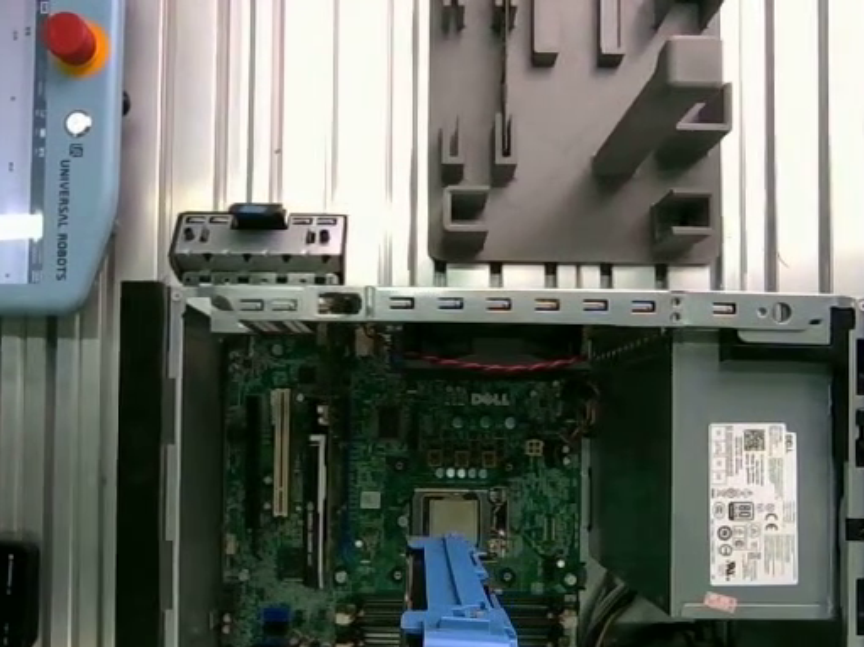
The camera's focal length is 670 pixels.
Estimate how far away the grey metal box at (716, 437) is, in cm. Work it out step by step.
Actual size ≈ 13.3 cm
Endpoints: (713, 616), (718, 337)
Apparent size = √((718 - 713)² + (616 - 337)²) = 279 px
Distance = focal length · actual size / apparent size = 670 · 13.3 / 279 = 31.9 cm
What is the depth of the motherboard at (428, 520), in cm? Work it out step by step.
Actual size ≈ 24.5 cm
Endpoints: (227, 518), (585, 523)
Apparent size = √((585 - 227)² + (523 - 518)²) = 358 px
Distance = focal length · actual size / apparent size = 670 · 24.5 / 358 = 45.9 cm
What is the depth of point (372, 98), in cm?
47.8
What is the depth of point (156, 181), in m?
0.476
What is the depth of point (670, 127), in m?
0.396
